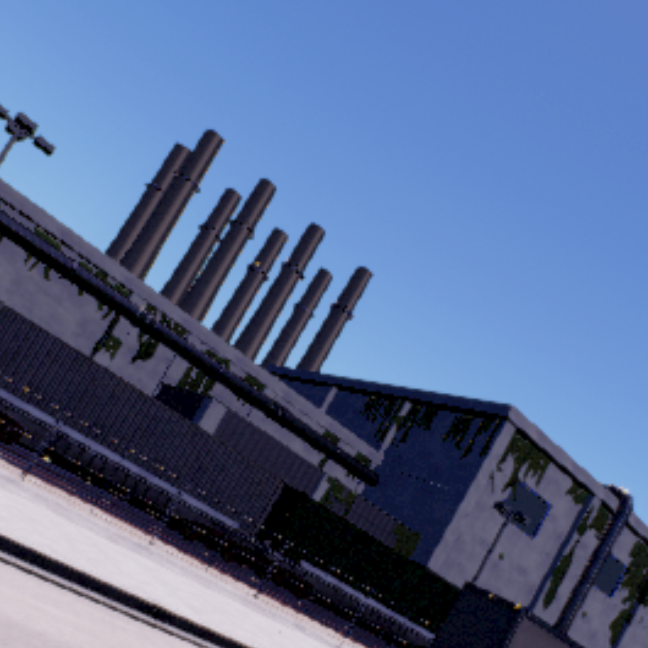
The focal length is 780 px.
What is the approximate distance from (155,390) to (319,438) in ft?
36.5

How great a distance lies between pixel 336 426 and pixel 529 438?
40.9 feet

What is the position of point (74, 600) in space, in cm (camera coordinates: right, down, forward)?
(-354, 396, 1051)

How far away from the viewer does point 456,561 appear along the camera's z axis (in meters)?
45.7

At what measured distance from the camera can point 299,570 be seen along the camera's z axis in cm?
3088

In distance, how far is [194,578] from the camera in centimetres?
2124

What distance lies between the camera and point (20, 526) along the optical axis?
12.4 m

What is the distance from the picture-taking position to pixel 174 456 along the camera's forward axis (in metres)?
28.3

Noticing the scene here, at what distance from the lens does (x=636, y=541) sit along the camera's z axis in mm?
54277

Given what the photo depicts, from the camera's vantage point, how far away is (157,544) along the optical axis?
75.5 feet

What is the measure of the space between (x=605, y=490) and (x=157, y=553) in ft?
123

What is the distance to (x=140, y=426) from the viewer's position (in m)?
27.6

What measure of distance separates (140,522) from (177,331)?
72.8ft

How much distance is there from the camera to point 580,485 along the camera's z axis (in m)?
50.4

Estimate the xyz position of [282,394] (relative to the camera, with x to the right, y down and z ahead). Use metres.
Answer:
(-2.61, 4.89, 49.58)

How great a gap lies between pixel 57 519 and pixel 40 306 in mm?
29367

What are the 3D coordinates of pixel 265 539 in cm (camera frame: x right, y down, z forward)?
(-242, 906, 3124)

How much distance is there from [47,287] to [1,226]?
4058 mm
